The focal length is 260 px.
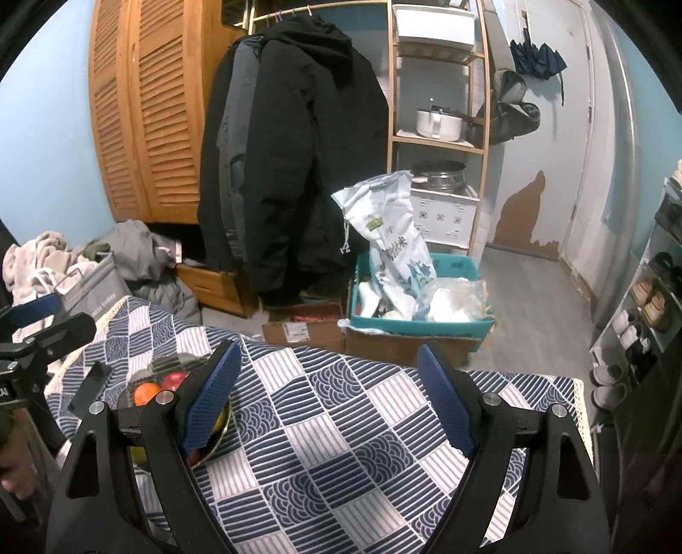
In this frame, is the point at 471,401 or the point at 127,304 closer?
the point at 471,401

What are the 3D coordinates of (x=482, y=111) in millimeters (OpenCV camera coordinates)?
(504, -542, 637)

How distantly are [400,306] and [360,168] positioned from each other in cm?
36.4

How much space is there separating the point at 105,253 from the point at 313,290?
0.76 m

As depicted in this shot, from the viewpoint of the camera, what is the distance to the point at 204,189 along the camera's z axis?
0.67m

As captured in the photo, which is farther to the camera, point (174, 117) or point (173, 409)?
point (174, 117)

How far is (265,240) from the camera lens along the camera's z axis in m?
0.64

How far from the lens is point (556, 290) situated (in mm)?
1138

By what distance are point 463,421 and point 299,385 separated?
37.7 centimetres

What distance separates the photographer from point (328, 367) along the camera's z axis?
0.44 m

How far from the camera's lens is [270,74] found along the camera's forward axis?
47.7cm

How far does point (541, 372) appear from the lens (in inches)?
29.64

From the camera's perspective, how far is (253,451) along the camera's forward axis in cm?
30.7

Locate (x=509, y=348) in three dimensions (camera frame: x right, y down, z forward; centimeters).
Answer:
(75.0, 30.4, 88.6)

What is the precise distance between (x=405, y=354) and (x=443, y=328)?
0.13 meters

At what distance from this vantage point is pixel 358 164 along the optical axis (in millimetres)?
639

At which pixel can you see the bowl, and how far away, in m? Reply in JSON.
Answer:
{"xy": [158, 371], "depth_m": 0.431}

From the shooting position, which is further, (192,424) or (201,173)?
(201,173)
